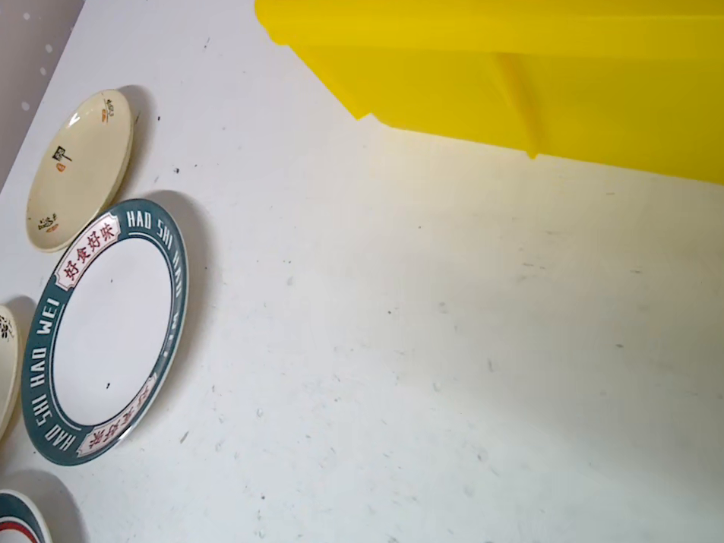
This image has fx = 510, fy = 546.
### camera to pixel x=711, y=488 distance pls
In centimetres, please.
17.9

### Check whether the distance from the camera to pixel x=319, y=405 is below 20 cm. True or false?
false

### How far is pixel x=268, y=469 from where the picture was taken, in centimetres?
25.3

